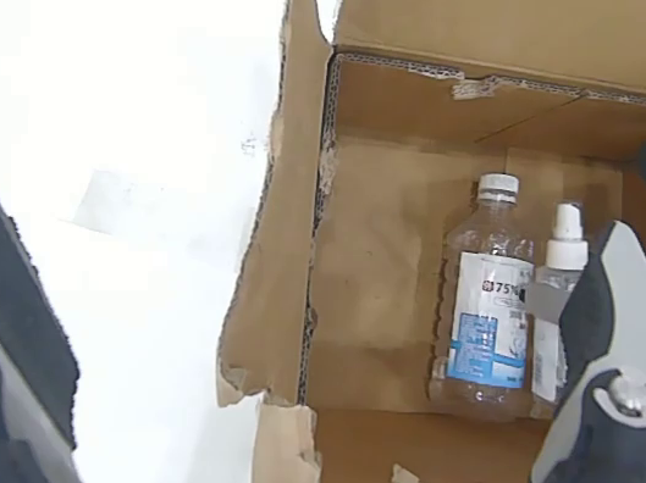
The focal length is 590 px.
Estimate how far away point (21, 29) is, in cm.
43.7
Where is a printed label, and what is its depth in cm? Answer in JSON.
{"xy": [489, 342], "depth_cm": 40.9}
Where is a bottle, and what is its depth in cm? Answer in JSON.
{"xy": [489, 257], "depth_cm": 42.0}
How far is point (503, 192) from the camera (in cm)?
44.4
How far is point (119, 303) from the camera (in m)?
0.435
